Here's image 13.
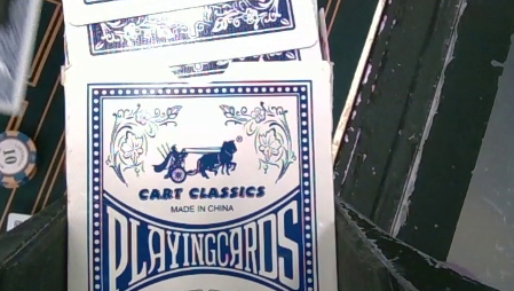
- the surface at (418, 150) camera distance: 41.6 cm
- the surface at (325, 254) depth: 11.8 cm
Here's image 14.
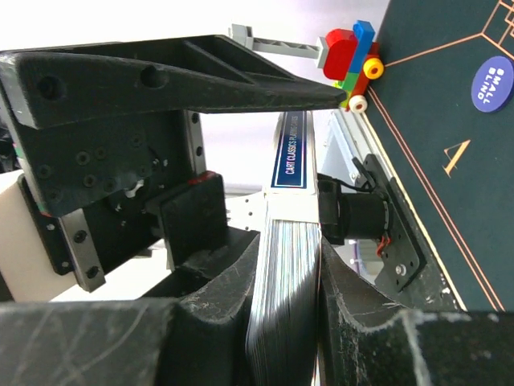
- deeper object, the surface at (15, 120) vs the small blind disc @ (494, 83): the small blind disc @ (494, 83)
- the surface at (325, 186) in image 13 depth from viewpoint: 11.9 cm
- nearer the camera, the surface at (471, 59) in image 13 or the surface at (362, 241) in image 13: the surface at (362, 241) in image 13
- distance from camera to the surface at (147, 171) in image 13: 11.6 cm
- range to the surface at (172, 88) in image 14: 13.8 cm
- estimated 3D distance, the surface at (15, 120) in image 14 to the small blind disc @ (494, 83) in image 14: 33.6 cm
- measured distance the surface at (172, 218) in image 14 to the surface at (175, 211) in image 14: 0.4 cm
